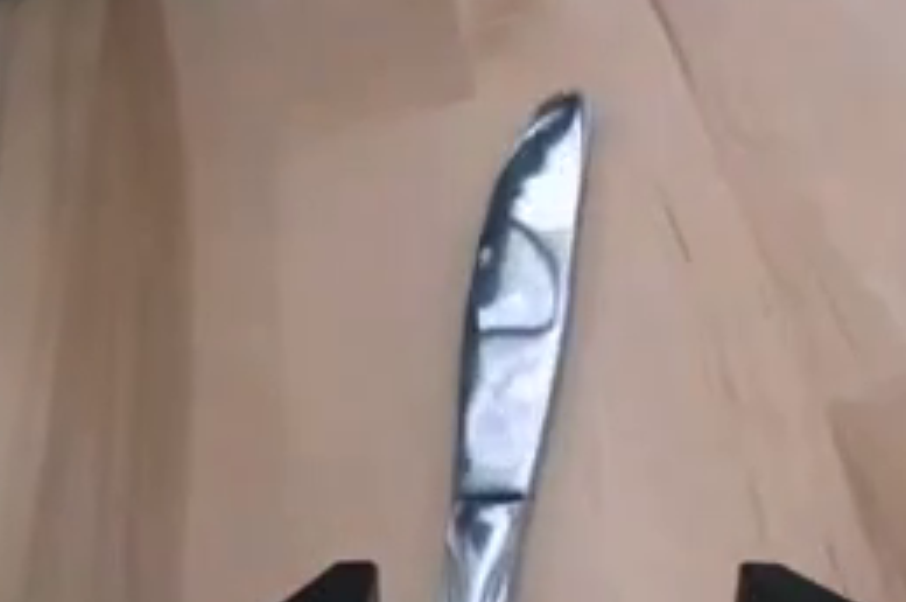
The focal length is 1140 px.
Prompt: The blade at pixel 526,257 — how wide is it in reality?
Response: I'd say 0.7in.

